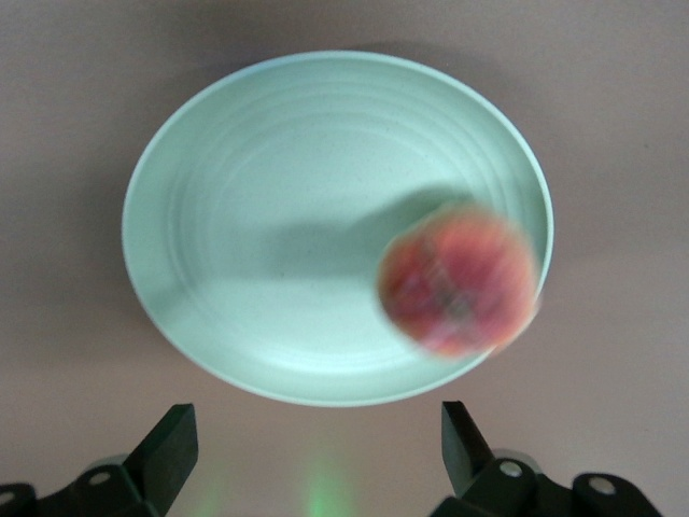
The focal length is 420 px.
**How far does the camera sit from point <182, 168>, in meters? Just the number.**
0.21

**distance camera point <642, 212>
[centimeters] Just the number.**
23

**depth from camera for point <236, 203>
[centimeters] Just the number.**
22

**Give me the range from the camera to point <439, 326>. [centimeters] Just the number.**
21

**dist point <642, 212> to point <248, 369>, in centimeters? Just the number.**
26

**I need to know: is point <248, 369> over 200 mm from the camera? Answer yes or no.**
Yes.

